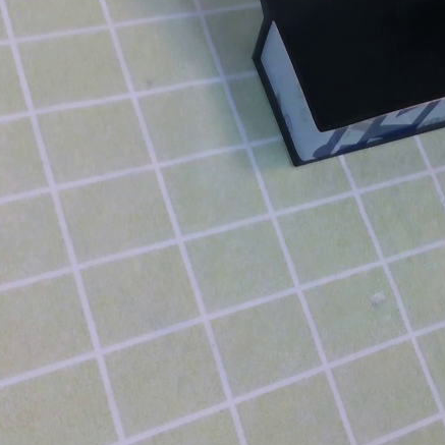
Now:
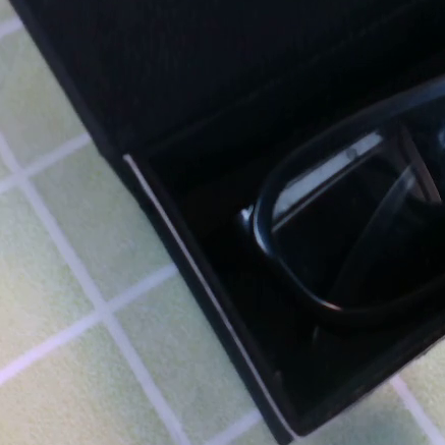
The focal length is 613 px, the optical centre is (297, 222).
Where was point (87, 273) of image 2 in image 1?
[220, 64]
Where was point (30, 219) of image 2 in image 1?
[199, 33]
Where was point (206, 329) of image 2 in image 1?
[268, 104]
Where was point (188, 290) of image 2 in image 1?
[264, 87]
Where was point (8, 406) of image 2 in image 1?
[174, 104]
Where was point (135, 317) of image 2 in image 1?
[238, 89]
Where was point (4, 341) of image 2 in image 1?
[178, 78]
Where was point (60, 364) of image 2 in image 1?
[201, 96]
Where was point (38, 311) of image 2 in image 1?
[195, 71]
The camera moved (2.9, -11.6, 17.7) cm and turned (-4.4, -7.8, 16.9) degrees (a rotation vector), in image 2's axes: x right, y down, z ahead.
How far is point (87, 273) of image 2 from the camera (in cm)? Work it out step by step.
Match in image 1: (220, 64)
Lens distortion: small
With the camera's turn undone = (220, 64) rotated by (4.4, 7.8, -16.9) degrees = (252, 33)
Disparity in y = 33 - 273 = -240 px
Pixels from centre = 33 - 222 = -189 px
Depth = (focal length * move down - pixels from centre * move ahead) / disparity = (613 * (-11.6) - (-189) * 17.7) / (-240) = (-7110.8 - (-3345.3)) / (-240) = -3765.5 / (-240) = 15.7 cm
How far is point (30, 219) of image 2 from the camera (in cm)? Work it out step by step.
Match in image 1: (199, 33)
Lens distortion: small
With the camera's turn undone = (199, 33) rotated by (4.4, 7.8, -16.9) degrees = (223, 10)
Disparity in y = 10 - 219 = -209 px
Pixels from centre = 10 - 222 = -212 px
Depth = (focal length * move down - pixels from centre * move ahead) / disparity = (613 * (-11.6) - (-212) * 17.7) / (-209) = (-7110.8 - (-3752.4)) / (-209) = -3358.4 / (-209) = 16.1 cm
